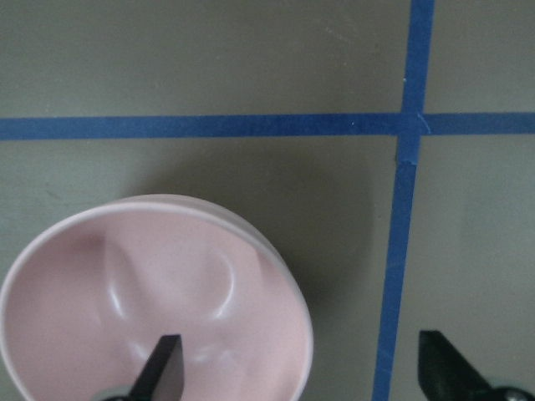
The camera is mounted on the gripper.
gripper has to go right for the small deep pink bowl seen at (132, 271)?
=> No.
what's the forward distance to the small deep pink bowl from the fingertips along the gripper's axis
Answer in a sentence.
=> In the pointing direction, the distance still to close between the jaws and the small deep pink bowl is 4.1 cm.
How far above or below the gripper's pointing line does the small deep pink bowl sit in the in-hand camera? Answer in a sentence.
=> In the wrist camera image, the vertical offset of the small deep pink bowl from the gripper's pointing line is 1.8 cm up.
